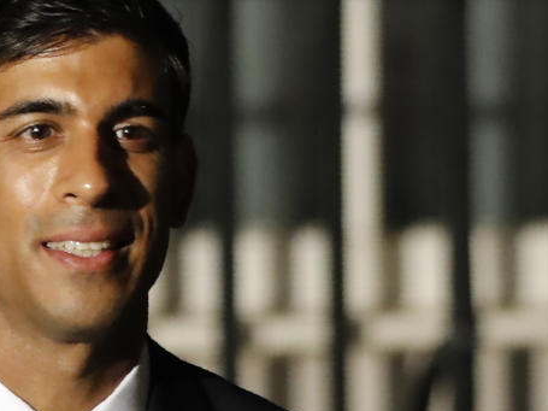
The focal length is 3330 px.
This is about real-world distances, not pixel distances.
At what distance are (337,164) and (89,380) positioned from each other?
4.30m

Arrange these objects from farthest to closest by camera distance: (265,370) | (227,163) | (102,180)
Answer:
(265,370) → (227,163) → (102,180)

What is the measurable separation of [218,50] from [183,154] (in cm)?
417

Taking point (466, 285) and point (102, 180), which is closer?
point (102, 180)

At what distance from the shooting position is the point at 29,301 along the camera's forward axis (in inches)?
113

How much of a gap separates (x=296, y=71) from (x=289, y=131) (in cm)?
25

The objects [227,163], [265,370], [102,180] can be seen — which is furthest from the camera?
[265,370]

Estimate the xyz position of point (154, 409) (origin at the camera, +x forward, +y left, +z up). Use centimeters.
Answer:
(317, 11, -19)

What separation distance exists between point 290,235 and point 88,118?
10322mm

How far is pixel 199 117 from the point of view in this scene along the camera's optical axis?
10.6 metres

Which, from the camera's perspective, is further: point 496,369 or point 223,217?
point 496,369

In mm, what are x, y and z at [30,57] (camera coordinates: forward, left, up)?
(2852, 209, 127)

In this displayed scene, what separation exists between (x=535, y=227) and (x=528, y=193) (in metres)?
0.19

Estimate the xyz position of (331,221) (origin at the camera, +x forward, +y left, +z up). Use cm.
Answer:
(735, -13, -3)

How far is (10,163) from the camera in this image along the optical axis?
2870mm

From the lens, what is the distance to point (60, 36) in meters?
2.84

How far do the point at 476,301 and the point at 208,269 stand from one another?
1.23m

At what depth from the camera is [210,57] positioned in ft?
39.9

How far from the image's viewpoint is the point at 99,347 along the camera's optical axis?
2968 mm

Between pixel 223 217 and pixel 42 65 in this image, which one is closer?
pixel 42 65

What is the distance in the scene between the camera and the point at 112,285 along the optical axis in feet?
9.27

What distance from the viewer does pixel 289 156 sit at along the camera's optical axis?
1333 cm

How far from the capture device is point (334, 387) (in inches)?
294
